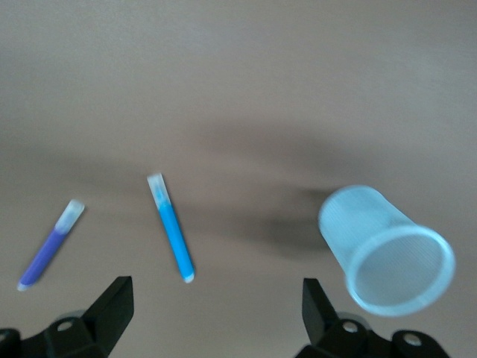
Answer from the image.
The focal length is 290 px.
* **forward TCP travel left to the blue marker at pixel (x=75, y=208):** 0.154 meters.
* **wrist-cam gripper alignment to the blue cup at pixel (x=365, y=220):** 0.125 meters right; 0.012 meters up.
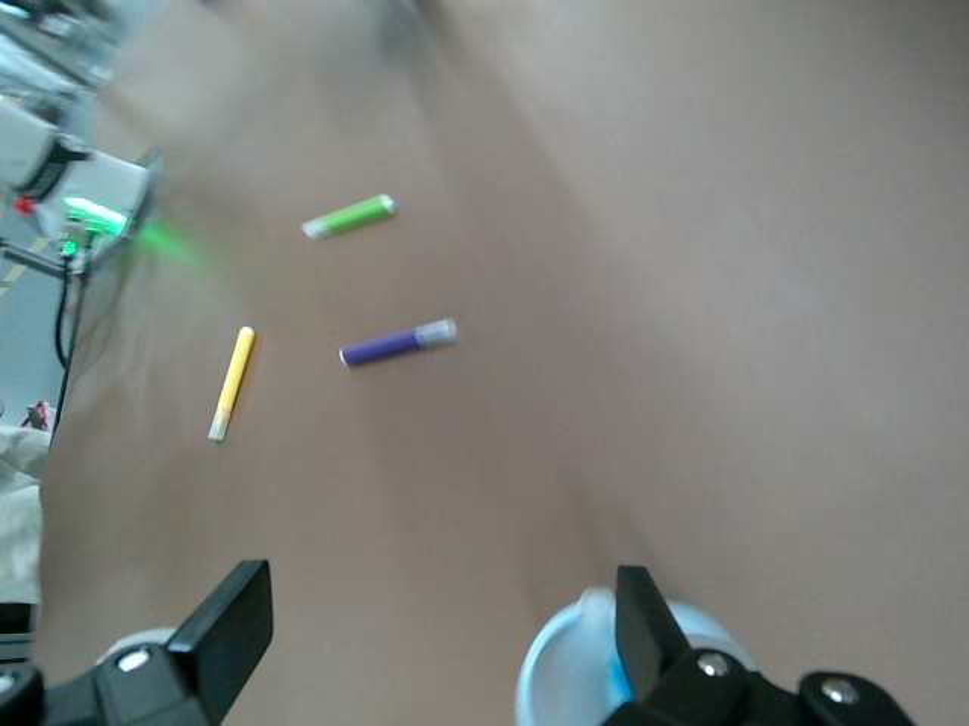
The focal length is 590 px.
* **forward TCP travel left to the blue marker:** 0.361 meters.
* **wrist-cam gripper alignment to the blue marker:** 0.032 meters left; 0.046 meters up.
